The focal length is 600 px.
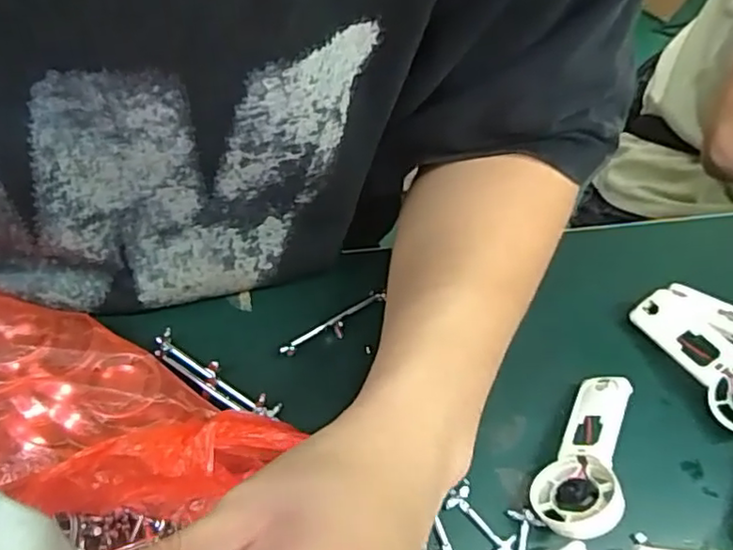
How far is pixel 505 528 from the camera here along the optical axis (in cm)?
31.6

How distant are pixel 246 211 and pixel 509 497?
0.673 feet

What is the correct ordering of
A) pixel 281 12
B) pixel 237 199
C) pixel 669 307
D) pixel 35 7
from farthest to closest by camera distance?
1. pixel 669 307
2. pixel 237 199
3. pixel 281 12
4. pixel 35 7

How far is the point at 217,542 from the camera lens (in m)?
0.179

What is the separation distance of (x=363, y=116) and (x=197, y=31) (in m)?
0.096

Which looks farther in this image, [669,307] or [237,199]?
[669,307]

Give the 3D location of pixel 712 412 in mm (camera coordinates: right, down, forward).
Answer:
(188, 81, 378)

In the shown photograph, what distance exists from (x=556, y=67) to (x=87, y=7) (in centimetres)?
19.6

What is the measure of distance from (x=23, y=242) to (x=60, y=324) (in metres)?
0.047

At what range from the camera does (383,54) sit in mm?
271

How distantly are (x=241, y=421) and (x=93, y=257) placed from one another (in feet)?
0.378

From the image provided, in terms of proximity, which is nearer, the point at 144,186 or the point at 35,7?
the point at 35,7

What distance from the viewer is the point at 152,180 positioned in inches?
11.10

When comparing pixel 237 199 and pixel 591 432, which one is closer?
pixel 237 199

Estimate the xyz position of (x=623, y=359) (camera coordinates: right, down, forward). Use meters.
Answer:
(0.144, 0.053, 0.385)

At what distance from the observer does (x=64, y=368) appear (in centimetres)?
26.9

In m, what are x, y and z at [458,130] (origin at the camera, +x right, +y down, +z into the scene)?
(0.041, -0.070, 0.329)

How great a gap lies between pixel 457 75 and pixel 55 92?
6.84 inches

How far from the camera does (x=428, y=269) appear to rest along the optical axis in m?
0.299

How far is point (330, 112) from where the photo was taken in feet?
0.896

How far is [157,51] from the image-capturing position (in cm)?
22.2

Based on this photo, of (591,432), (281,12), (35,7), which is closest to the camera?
(35,7)

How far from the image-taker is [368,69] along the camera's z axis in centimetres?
27.6
